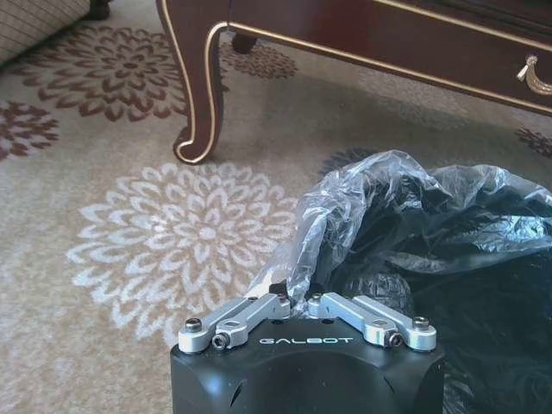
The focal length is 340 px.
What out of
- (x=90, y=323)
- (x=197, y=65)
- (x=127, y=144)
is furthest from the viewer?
(x=127, y=144)

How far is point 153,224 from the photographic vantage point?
0.625 m

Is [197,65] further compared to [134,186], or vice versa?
[134,186]

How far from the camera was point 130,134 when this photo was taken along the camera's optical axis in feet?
2.581

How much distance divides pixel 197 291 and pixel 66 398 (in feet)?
0.705

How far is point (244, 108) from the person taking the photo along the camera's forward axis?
975mm

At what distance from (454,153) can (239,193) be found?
0.748 metres

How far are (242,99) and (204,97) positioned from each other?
0.378 meters

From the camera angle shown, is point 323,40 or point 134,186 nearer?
point 323,40

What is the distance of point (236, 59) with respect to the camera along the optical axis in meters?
1.186

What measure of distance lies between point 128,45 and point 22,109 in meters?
0.454

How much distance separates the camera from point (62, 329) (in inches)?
18.38

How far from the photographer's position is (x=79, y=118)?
78.4 cm

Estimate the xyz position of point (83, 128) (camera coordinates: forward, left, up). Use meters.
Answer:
(0.762, 0.437, 0.187)

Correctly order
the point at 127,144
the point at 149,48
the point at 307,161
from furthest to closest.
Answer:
the point at 149,48 > the point at 307,161 > the point at 127,144

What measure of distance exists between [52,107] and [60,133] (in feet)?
0.345

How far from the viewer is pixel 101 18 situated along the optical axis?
115.3 cm

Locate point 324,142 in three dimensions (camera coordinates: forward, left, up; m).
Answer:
(0.947, -0.133, 0.192)

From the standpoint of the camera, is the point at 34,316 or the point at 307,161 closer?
the point at 34,316

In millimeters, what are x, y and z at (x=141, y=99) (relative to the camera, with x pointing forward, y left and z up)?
(890, 358, 295)

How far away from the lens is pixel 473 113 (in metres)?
1.347

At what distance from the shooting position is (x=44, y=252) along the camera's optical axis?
0.540 meters

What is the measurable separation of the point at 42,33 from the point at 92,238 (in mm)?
674
